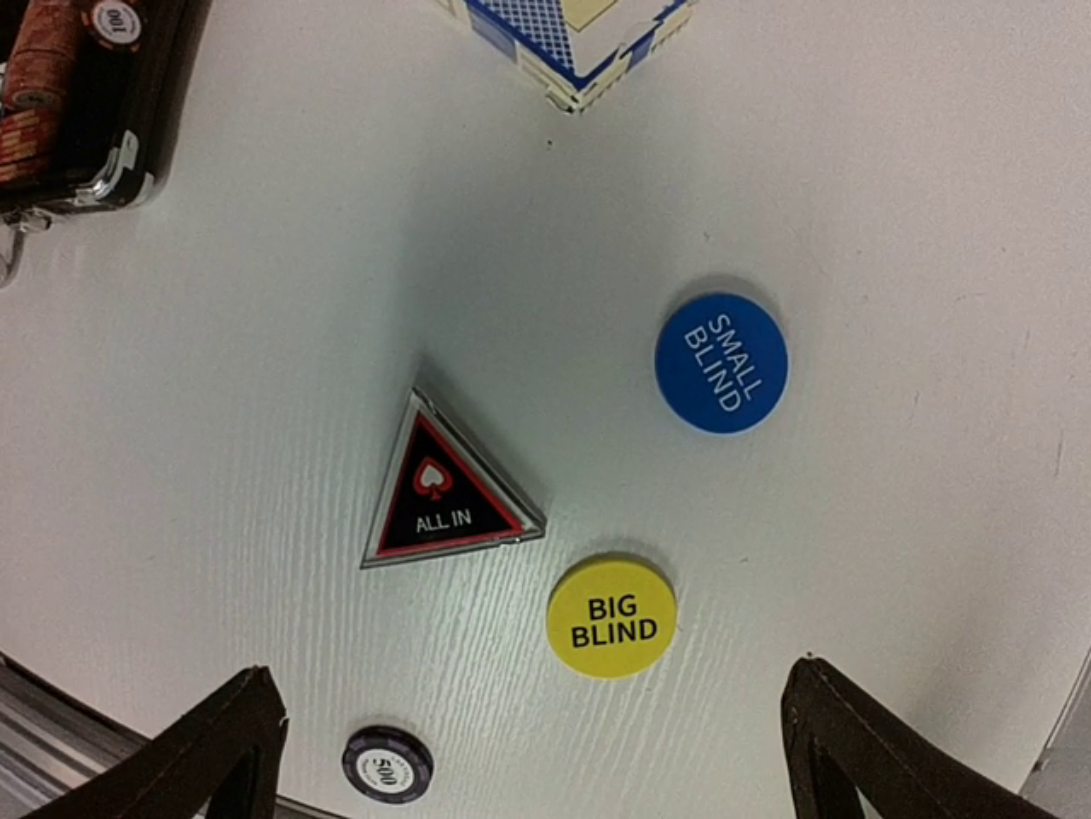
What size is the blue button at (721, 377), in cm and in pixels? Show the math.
Real span: about 5.1 cm
Edges: (721, 292), (721, 434)
Span in pixels = 434 - 292 = 142 px
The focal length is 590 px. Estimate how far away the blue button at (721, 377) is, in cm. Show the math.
Distance from the camera = focal length * real span / span in pixels = 590 * 5.1 / 142 = 21.2 cm
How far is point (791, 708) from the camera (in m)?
0.091
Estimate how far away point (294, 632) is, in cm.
21.9
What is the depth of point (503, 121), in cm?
20.2
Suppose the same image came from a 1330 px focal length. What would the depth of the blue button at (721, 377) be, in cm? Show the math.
Distance from the camera = focal length * real span / span in pixels = 1330 * 5.1 / 142 = 47.8 cm
